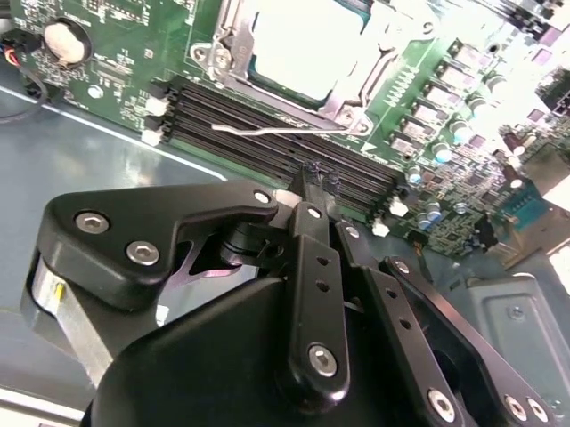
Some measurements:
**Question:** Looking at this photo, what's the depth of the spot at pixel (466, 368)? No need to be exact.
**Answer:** About 9 cm.

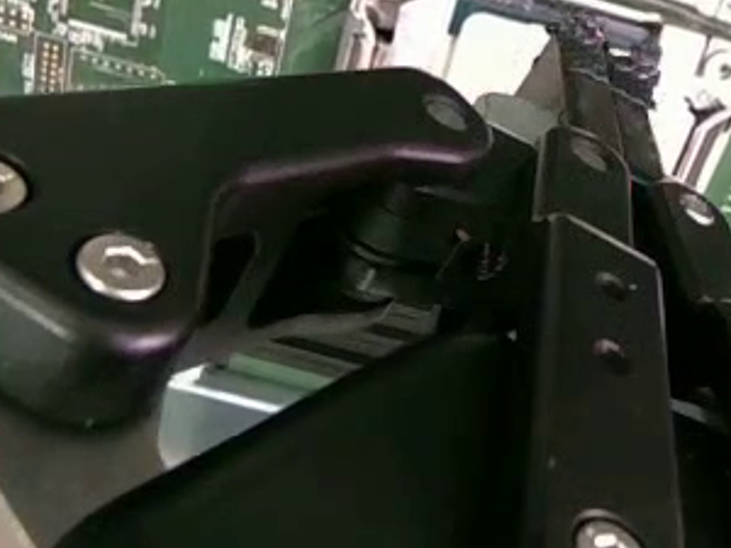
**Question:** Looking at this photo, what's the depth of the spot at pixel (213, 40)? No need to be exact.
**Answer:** About 21 cm.

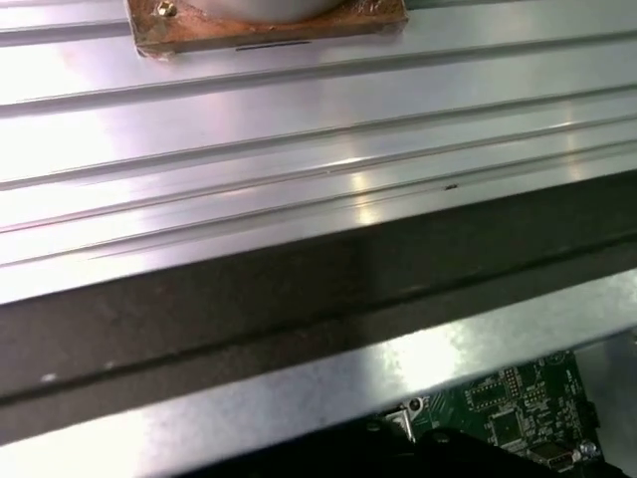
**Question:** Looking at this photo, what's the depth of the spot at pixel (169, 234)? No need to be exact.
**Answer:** About 20 cm.

